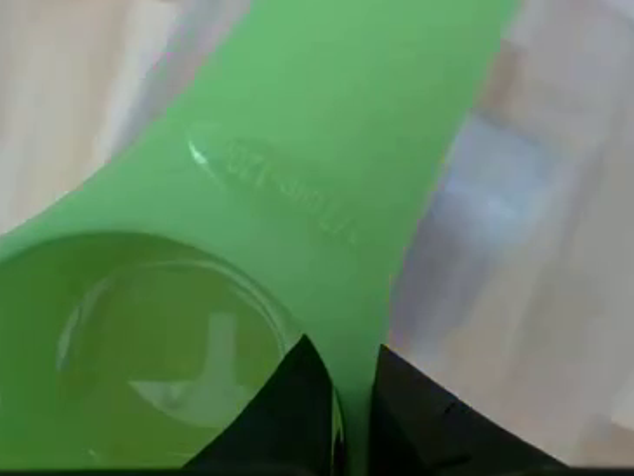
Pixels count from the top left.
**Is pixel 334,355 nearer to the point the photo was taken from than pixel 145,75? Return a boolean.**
true

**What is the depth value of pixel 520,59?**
25.4 centimetres

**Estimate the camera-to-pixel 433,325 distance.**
26.3 centimetres

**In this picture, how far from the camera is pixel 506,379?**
26.3 centimetres

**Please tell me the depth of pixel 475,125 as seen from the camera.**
25.7 centimetres

